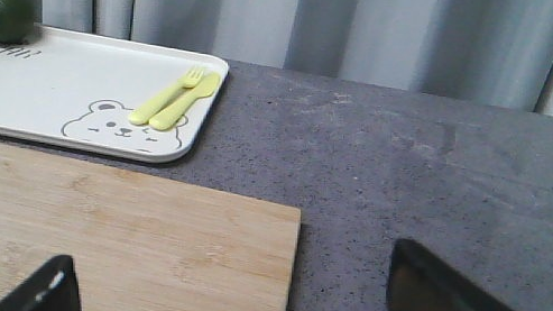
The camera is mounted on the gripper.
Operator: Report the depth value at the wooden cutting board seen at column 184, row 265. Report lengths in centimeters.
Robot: 36.0 centimeters
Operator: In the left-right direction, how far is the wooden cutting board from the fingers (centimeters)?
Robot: 3.3 centimeters left
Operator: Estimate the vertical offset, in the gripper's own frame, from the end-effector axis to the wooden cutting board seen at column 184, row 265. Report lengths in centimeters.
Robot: 13.4 centimeters down
